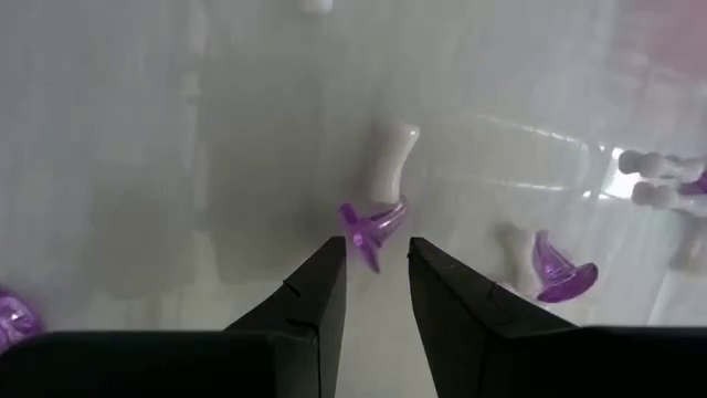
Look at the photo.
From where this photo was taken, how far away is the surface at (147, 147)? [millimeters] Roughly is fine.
96 millimetres

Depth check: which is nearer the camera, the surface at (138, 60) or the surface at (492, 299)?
The surface at (492, 299)

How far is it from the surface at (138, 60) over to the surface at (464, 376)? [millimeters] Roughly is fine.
106 millimetres

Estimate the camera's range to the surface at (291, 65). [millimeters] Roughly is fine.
100 millimetres

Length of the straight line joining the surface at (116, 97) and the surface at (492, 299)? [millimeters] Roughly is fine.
101 millimetres

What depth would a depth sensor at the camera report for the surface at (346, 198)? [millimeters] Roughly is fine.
111 millimetres

